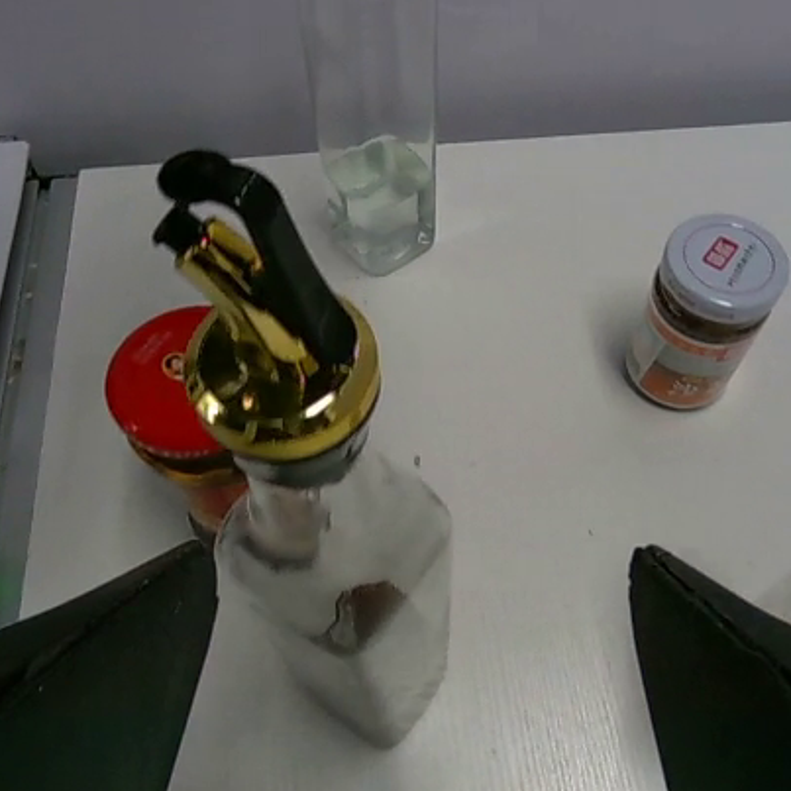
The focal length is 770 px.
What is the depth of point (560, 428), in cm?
43.9
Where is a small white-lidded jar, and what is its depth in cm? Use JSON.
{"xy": [721, 277], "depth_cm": 36.9}
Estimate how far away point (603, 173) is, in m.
0.533
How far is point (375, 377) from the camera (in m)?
0.140
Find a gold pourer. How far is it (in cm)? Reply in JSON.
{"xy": [281, 366], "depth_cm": 12.9}
